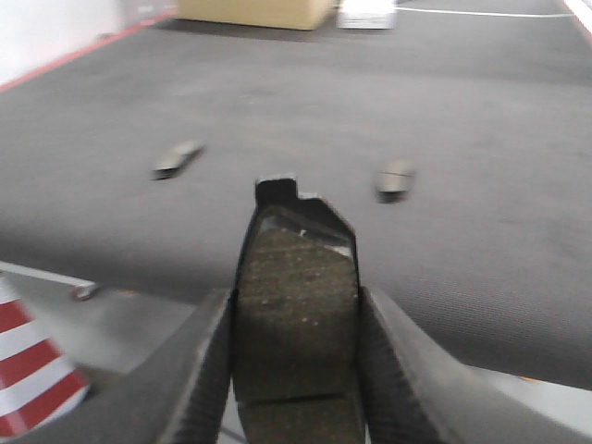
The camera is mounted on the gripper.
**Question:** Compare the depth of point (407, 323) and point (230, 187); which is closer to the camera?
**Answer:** point (407, 323)

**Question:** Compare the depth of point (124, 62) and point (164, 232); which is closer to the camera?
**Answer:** point (164, 232)

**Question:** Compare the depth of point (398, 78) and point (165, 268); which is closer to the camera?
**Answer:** point (165, 268)

